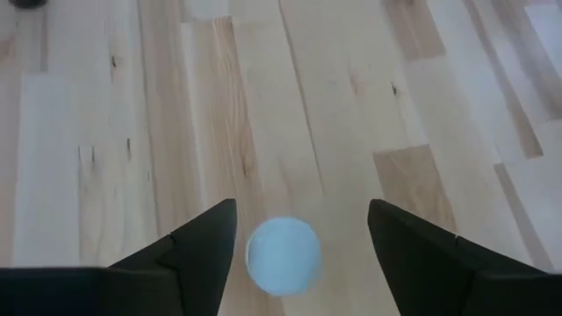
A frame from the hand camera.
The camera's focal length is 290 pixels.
### What distance is the surface at 531,76 from the camera at?
A) 24 cm
B) 17 cm
C) 34 cm
D) 12 cm
A

### What distance is the surface at 51,30 from the camera at?
A) 11 cm
B) 24 cm
C) 5 cm
D) 2 cm
B

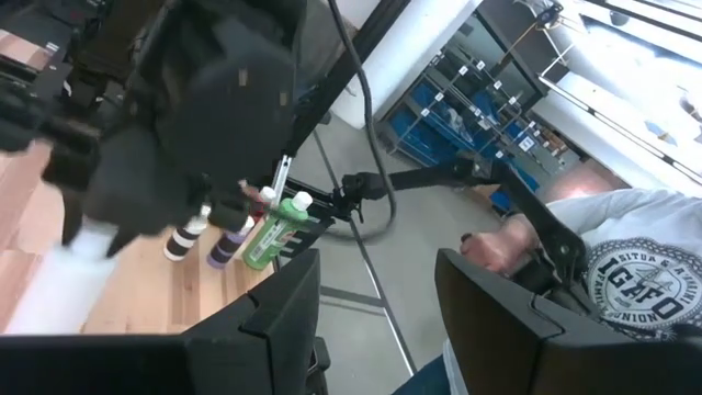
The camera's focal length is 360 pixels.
### What distance is the surface at 554,77 from the camera at?
A) 678 cm
B) 473 cm
C) 972 cm
B

### What distance is the surface at 553,31 from the camera at?
A) 1293 cm
B) 642 cm
C) 453 cm
D) 911 cm
C

